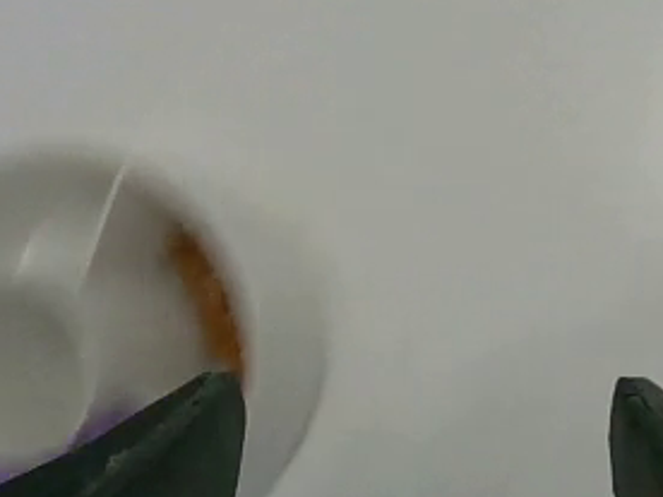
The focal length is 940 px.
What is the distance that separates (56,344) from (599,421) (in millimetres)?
204

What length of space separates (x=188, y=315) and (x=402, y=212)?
10.5cm

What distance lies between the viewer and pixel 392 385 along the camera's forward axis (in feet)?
1.29

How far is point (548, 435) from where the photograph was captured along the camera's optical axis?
0.37 metres

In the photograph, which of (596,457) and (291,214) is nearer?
(596,457)

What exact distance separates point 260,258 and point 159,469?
29.6 cm

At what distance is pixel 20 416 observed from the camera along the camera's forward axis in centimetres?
32.5

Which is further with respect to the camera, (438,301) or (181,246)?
(438,301)

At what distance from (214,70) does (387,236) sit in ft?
0.35

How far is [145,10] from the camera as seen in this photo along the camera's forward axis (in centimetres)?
43.7

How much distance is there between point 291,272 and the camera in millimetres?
408

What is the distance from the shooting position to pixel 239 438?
0.16 metres

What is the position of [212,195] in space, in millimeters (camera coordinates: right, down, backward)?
(-51, -23, -422)

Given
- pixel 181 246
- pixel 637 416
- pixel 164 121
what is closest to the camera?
pixel 637 416

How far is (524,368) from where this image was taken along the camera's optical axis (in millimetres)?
374

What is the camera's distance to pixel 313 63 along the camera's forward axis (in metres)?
0.41

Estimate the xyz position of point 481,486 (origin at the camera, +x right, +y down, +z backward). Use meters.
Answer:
(0.062, 0.098, -0.379)

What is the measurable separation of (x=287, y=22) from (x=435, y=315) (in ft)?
0.46

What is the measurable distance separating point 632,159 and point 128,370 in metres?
0.21

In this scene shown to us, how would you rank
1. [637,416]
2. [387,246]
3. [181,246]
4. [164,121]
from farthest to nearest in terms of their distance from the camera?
[164,121] → [387,246] → [181,246] → [637,416]

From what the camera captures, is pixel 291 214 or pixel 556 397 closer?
pixel 556 397

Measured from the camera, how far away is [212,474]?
141mm

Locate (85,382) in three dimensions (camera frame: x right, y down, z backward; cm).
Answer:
(-7.8, 4.3, -31.2)
